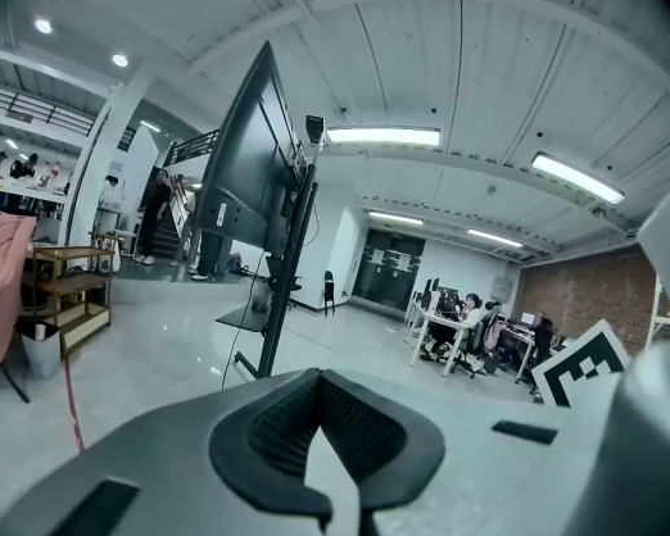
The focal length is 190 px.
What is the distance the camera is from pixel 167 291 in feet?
6.508

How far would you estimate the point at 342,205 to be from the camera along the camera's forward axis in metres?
4.087

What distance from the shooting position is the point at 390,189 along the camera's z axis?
12.566 feet

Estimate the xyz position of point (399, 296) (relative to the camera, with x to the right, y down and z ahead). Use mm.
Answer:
(1909, 835, 5544)

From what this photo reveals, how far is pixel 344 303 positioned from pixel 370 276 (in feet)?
3.773

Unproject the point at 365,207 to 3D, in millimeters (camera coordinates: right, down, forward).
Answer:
(761, -1527, 4758)

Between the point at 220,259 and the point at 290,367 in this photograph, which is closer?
the point at 290,367

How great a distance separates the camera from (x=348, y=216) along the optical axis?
14.313 feet

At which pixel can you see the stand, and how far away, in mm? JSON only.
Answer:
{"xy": [284, 272], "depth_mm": 955}

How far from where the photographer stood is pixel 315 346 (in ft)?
7.483

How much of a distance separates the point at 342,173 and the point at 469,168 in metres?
2.294

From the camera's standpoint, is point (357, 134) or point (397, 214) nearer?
point (357, 134)

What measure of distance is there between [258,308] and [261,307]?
0.060ft

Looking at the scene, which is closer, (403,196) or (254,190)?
(254,190)

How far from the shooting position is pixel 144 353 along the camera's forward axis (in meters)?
0.998

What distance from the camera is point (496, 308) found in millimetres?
2481

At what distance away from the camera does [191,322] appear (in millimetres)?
1799

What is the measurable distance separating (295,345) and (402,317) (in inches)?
161.30
